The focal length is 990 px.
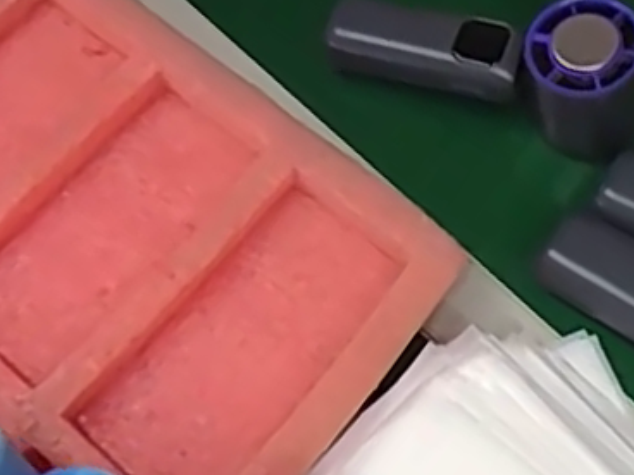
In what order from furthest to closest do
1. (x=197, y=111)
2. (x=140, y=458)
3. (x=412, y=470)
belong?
1. (x=197, y=111)
2. (x=140, y=458)
3. (x=412, y=470)

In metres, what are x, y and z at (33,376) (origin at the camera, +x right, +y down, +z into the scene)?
(-0.114, 0.057, 0.427)

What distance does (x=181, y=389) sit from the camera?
0.43 metres

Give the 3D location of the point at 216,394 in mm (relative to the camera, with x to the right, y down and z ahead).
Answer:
(-41, 66, 426)

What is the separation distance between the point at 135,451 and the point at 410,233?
0.14m

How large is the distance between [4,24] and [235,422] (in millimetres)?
230

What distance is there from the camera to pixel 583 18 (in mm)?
434

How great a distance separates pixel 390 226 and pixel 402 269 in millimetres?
20

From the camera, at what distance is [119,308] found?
0.43 metres

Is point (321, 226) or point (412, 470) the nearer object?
point (412, 470)

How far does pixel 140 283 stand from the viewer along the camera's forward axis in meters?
0.44

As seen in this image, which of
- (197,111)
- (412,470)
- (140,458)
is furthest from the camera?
(197,111)

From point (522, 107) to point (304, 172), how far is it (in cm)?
11.0

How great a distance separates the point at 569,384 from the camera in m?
0.41

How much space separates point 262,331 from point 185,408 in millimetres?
45

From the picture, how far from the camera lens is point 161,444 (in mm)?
420

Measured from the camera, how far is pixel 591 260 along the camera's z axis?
1.403 ft

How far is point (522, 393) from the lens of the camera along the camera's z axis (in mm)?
385

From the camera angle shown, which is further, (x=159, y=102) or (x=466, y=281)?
(x=159, y=102)

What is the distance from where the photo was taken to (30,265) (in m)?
0.46

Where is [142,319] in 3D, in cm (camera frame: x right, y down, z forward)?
(-7.0, 3.4, 42.6)

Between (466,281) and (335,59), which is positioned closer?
(466,281)
